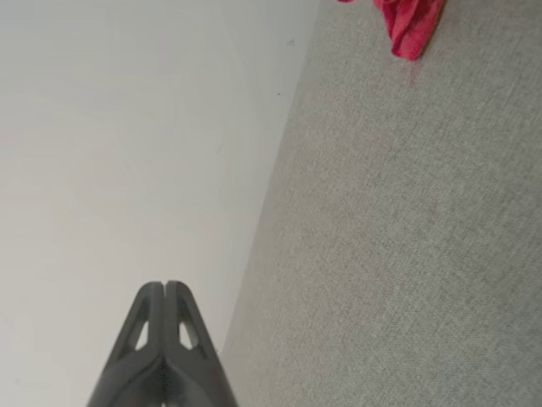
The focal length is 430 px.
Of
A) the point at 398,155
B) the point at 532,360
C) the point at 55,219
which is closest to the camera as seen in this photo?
the point at 532,360

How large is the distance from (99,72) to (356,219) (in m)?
0.412

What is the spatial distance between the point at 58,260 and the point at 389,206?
51.4 centimetres

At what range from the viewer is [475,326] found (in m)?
0.180

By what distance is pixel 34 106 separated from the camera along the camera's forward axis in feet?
1.674

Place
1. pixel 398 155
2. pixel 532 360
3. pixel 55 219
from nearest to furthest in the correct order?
pixel 532 360 → pixel 398 155 → pixel 55 219

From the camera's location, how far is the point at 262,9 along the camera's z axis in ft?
1.795

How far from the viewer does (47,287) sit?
1.938ft

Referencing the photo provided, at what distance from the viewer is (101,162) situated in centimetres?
56.6

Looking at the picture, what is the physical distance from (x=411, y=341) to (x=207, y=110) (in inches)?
17.37

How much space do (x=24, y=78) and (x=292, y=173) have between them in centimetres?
37.9

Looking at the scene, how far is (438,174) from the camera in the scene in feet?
0.678

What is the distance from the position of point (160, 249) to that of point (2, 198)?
0.795 ft

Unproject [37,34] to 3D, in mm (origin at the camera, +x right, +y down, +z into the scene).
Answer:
(-281, -209, 479)

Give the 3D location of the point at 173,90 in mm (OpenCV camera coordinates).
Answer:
(-126, -150, 558)

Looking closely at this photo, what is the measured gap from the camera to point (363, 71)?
0.272m

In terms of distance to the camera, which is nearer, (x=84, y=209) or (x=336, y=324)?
(x=336, y=324)

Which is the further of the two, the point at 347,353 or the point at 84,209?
the point at 84,209

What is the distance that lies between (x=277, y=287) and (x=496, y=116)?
0.683 ft

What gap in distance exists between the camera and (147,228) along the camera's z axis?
609mm

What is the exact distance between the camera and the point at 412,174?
0.221 metres

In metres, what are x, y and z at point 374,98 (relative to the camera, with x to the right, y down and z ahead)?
(0.055, -0.057, 0.256)
